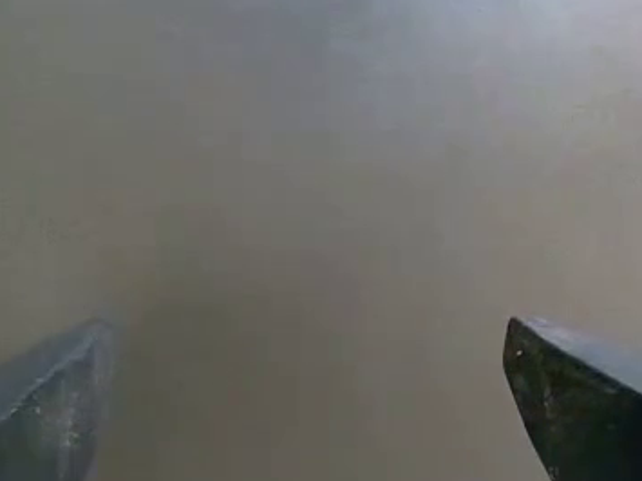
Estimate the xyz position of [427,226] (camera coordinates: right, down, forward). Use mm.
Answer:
(36, -4, 203)

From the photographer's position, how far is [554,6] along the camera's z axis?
23.5 cm

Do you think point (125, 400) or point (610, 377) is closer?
point (610, 377)

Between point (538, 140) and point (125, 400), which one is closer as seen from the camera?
point (125, 400)

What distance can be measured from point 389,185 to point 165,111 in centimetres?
7.7

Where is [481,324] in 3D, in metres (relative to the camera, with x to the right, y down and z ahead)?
(0.054, 0.029, 0.206)

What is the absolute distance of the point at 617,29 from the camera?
0.800 ft

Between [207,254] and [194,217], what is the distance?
0.01 meters

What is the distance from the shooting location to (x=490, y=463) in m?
0.20

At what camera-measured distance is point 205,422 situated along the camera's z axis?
6.77 inches

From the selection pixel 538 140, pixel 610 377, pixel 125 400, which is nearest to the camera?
pixel 610 377

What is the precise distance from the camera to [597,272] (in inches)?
8.88

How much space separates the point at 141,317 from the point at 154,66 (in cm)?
7.8

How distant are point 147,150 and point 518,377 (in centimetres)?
12.3

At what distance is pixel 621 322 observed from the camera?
0.746 ft

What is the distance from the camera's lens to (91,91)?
172 mm

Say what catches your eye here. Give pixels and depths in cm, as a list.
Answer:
- mat (290, 199): 18.8 cm

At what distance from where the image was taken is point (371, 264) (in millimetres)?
194
